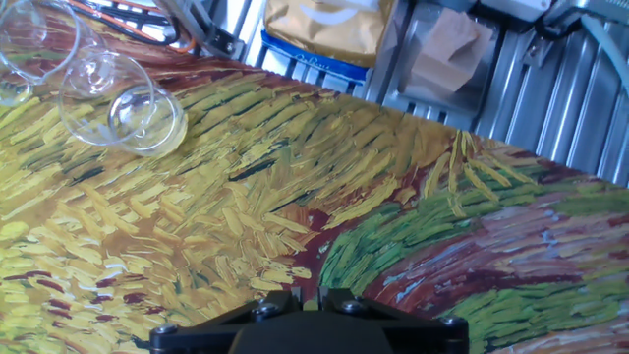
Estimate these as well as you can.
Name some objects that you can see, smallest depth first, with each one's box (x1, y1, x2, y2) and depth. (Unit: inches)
1. brown paper piece: [412, 8, 493, 91], 17.9 in
2. brown paper piece: [264, 0, 395, 67], 18.7 in
3. clear wine glass: [59, 52, 187, 156], 21.0 in
4. clear plastic tray: [393, 3, 500, 116], 21.1 in
5. clear wine glass: [0, 0, 105, 86], 21.6 in

